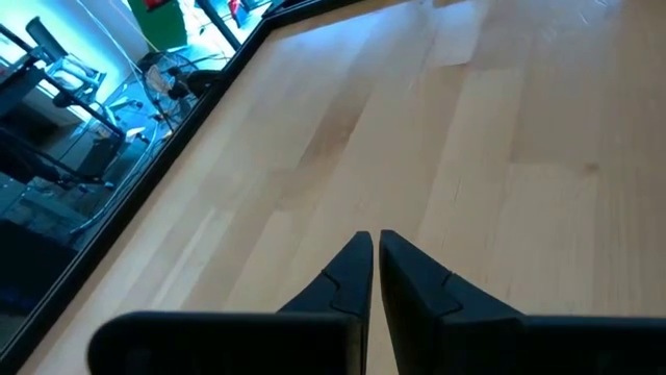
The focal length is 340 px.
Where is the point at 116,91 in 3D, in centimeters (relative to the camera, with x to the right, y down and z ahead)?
(-225.6, -102.3, 342.1)

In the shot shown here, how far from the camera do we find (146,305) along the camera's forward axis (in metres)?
0.317

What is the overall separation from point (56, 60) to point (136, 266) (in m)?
3.432

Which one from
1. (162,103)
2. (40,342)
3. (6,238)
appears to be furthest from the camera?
(162,103)

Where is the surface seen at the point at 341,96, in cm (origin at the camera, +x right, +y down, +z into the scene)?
(0.6, -10.3, 36.6)

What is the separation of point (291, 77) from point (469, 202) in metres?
0.319

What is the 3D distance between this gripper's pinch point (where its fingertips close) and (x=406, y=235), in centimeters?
12.3

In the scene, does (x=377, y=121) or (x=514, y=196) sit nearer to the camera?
(x=514, y=196)

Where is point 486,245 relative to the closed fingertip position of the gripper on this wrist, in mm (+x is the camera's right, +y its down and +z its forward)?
(78, 13, 87)

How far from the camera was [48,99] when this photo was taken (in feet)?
9.341

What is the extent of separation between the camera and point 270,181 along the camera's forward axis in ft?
1.103

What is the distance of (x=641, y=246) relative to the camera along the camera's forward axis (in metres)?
0.160

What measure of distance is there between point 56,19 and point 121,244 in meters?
3.789

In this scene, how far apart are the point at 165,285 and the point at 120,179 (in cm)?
300.2

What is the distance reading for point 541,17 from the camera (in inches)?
11.38

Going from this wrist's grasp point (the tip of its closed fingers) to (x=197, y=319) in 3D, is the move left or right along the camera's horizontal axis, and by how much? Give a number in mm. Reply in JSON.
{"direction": "left", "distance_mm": 24}

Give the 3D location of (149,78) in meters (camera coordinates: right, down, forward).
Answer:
(-1.338, -0.805, 2.395)

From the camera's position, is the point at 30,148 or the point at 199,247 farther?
the point at 30,148

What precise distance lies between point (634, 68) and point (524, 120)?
0.072m

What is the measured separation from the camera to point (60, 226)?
2.573 m

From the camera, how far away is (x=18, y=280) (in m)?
2.135

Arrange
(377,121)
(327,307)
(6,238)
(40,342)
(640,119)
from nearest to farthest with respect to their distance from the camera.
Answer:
(327,307)
(640,119)
(377,121)
(40,342)
(6,238)

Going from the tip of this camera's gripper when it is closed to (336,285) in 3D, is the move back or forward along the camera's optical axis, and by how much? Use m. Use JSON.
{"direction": "back", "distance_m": 0.041}

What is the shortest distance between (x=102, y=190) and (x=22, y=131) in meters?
0.703

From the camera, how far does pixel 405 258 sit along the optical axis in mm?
83

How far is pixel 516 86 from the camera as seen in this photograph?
25.6 cm
